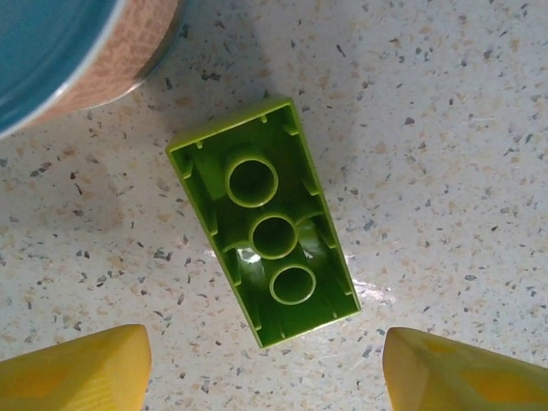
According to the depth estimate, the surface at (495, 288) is 14.3cm from the camera.
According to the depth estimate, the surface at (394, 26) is 10.5cm from the camera.
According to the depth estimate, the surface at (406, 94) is 11.2cm from the camera.
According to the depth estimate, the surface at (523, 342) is 15.5cm from the camera.
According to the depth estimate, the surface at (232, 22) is 9.9cm from the camera.
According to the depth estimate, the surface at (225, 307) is 12.9cm from the camera.
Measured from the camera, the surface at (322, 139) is 11.3cm away.
